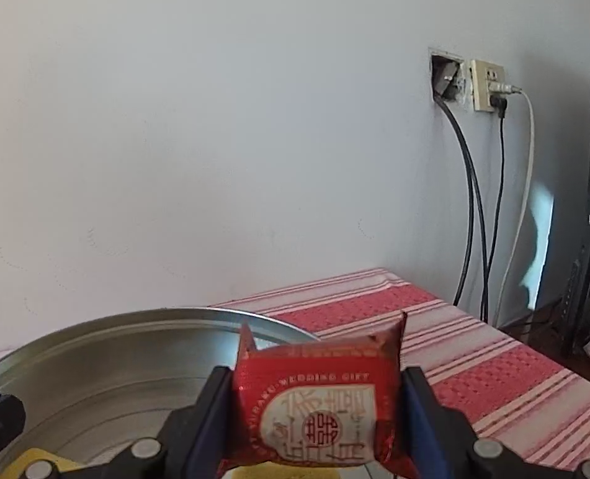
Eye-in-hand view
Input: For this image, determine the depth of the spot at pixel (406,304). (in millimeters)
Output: roughly 393 mm
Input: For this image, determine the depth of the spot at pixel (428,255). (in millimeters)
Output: roughly 549 mm
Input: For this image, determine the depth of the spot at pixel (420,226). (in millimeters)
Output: roughly 529 mm
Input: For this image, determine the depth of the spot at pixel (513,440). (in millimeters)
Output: roughly 190 mm
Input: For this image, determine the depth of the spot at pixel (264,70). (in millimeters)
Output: roughly 387 mm
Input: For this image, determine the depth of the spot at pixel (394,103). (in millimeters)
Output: roughly 462 mm
